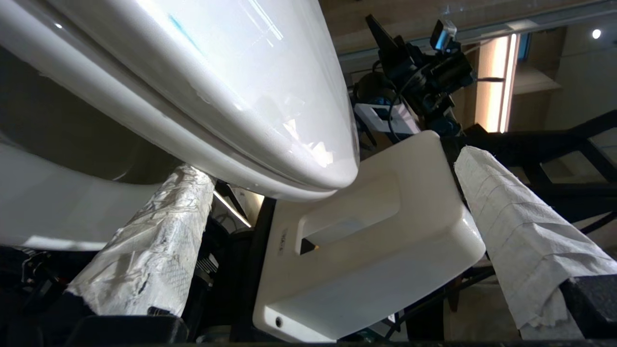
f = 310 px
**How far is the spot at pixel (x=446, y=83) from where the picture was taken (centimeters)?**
54.3 centimeters

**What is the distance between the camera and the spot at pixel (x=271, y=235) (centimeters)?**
43.5 centimeters

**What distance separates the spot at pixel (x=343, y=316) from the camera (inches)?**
14.1 inches

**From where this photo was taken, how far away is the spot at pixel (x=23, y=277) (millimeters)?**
369 millimeters

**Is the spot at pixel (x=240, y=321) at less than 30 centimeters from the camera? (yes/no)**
no

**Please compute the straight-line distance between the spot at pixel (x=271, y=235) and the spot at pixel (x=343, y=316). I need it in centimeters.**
14.4 centimeters

